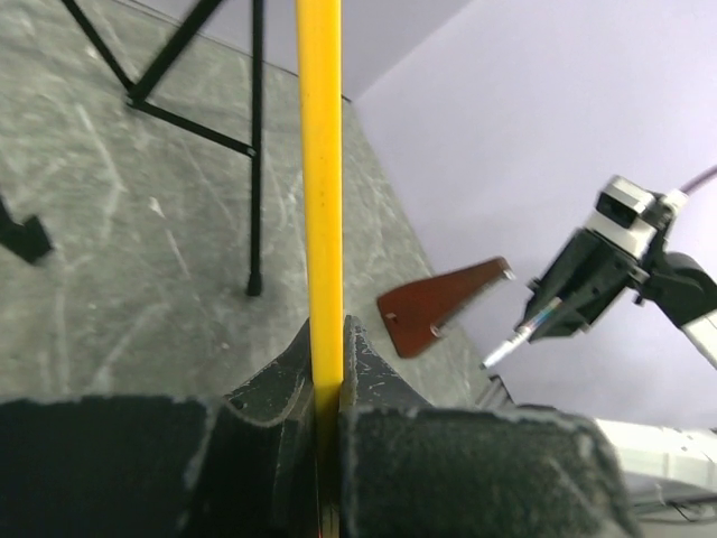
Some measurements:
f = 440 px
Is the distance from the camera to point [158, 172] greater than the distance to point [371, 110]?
no

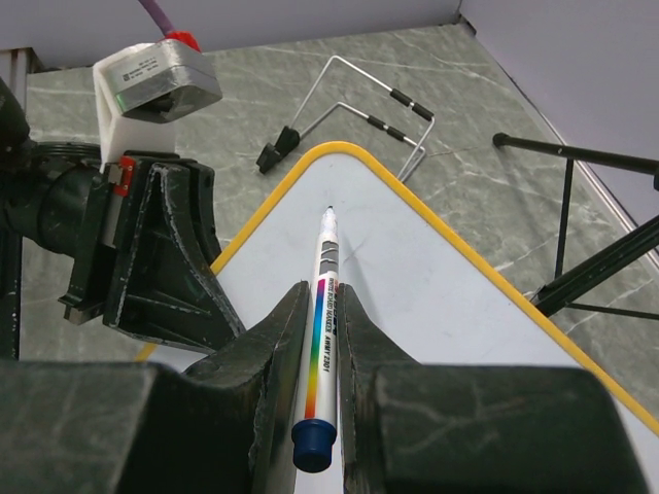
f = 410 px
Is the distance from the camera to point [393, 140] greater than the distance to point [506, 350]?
yes

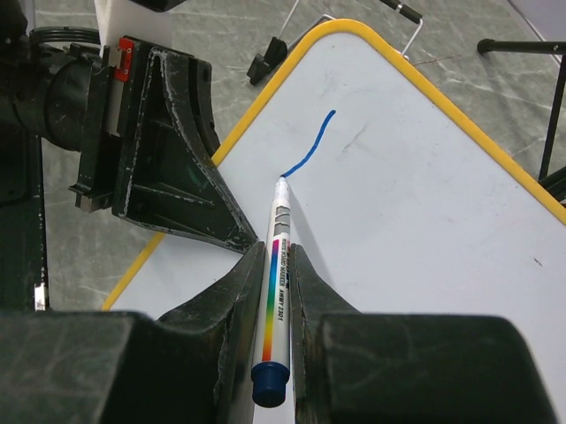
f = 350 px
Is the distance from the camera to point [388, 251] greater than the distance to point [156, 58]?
yes

